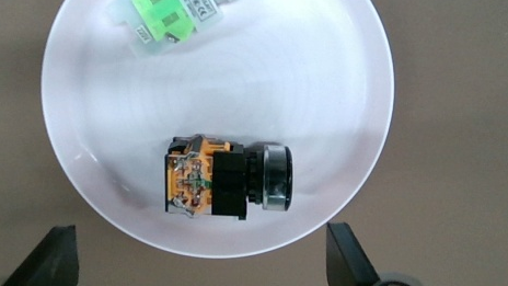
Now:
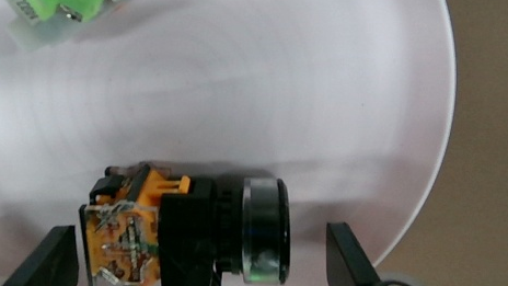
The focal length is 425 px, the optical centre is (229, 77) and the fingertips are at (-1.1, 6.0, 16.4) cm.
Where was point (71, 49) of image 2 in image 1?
[159, 59]
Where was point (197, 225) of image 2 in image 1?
[236, 169]
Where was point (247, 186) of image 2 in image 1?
[266, 150]
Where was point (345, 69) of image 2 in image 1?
[329, 78]
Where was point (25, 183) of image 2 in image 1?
[118, 146]
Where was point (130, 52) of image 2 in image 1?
[196, 62]
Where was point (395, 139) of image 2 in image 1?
[360, 124]
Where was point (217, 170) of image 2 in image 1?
[246, 140]
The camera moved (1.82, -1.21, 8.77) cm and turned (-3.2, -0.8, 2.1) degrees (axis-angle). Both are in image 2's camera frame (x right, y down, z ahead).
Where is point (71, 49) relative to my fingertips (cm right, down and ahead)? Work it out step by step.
In image 1: (159, 59)
Lens distortion: small
With the camera's turn undone = (159, 59) rotated by (3.2, 0.8, -2.1) degrees = (164, 38)
Shift in x = 164 − 71 = 93 px
Pixels from centre = 164 − 229 = -65 px
Depth = (focal length × move right − pixels from centre × move ahead) / shift = (425 × 1.82 − (-65) × 8.77) / 93 = (773.5 − (-570.05)) / 93 = 1343.55 / 93 = 14.4 cm
Right of the camera = (x − centre x) × depth / focal length = (71 − 229) × 14.4 / 425 = -5.4 cm
Down from the camera = (y − centre y) × depth / focal length = (49 − 77) × 14.4 / 425 = -0.9 cm
Offset = (right, down, depth) − fingertips = (-5.4, -0.9, 14.4) − (-1.1, 6.0, 16.4) = (-4.3, -6.9, -2.0) cm
Between the fingers? no
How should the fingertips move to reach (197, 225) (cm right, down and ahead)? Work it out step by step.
In image 1: (236, 169)
Lens distortion: small
With the camera's turn undone = (236, 169) rotated by (3.2, 0.8, -2.1) degrees = (245, 144)
Shift in y = 144 − 225 = -81 px
Pixels from centre = 144 − 77 = 67 px
Depth = (focal length × move down − pixels from centre × move ahead) / shift = (425 × (-1.21) − 67 × 8.77) / (-81) = (-514.25 − 587.59) / (-81) = -1101.84 / (-81) = 13.6 cm
Right of the camera = (x − centre x) × depth / focal length = (197 − 229) × 13.6 / 425 = -1.0 cm
Down from the camera = (y − centre y) × depth / focal length = (225 − 77) × 13.6 / 425 = 4.7 cm
Offset = (right, down, depth) − fingertips = (-1.0, 4.7, 13.6) − (-1.1, 6.0, 16.4) = (0.1, -1.3, -2.8) cm
Between the fingers? maybe
